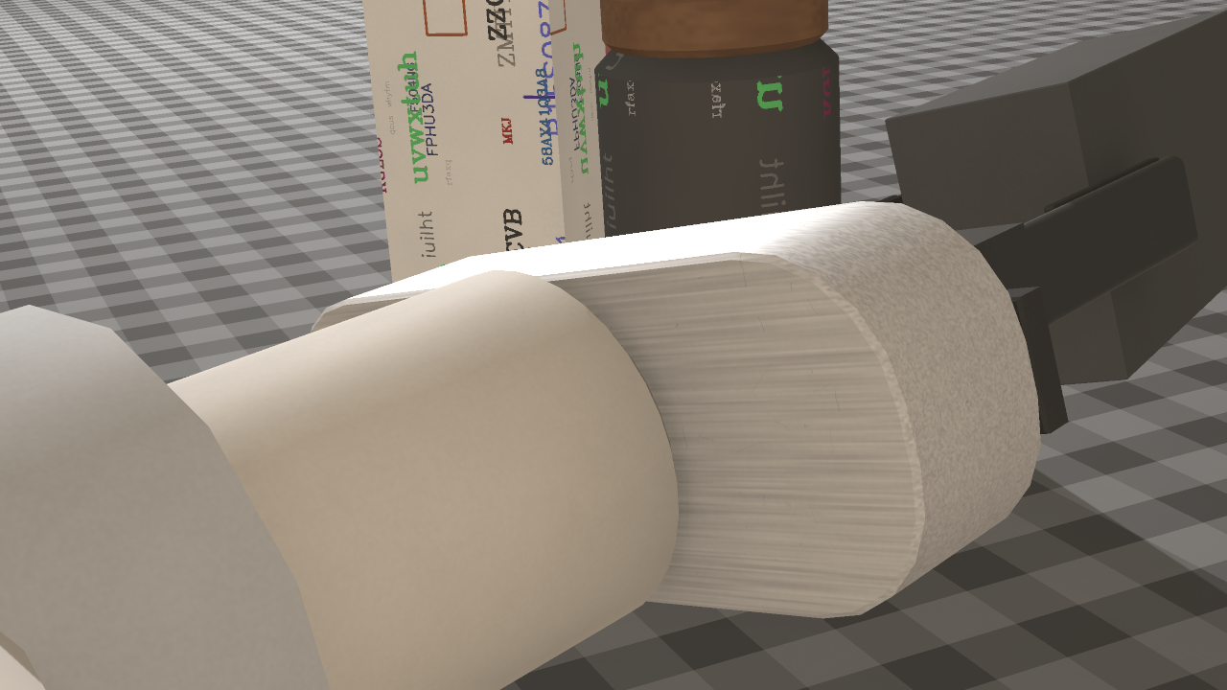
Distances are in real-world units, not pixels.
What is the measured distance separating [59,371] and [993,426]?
0.376 ft

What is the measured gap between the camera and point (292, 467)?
189mm

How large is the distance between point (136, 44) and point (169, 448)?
4.703ft

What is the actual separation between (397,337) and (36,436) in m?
0.059

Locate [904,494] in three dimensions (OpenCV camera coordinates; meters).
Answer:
(0.036, 0.019, 0.200)

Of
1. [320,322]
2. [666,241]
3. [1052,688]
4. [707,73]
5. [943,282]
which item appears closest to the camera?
[943,282]

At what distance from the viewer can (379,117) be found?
47.9 centimetres

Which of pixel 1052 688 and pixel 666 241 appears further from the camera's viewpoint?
pixel 1052 688

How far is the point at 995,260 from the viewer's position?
0.246 meters

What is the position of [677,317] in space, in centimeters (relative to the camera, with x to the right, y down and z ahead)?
(0.9, -0.4, 21.9)

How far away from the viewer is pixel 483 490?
201 mm

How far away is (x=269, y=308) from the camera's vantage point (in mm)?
656

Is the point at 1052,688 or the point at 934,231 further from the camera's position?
the point at 1052,688

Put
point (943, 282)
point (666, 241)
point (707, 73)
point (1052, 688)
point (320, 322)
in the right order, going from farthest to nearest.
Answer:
point (707, 73), point (1052, 688), point (320, 322), point (666, 241), point (943, 282)

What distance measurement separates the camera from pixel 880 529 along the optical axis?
0.205m

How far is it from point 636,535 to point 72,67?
4.208 ft

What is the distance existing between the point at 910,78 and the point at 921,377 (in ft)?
3.008

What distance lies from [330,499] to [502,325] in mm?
41

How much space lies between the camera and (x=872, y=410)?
0.200m

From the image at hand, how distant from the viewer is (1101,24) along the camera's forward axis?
126.5 cm

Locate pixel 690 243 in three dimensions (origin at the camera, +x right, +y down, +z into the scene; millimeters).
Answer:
(11, -14, 229)

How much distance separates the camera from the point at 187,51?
144.4 centimetres
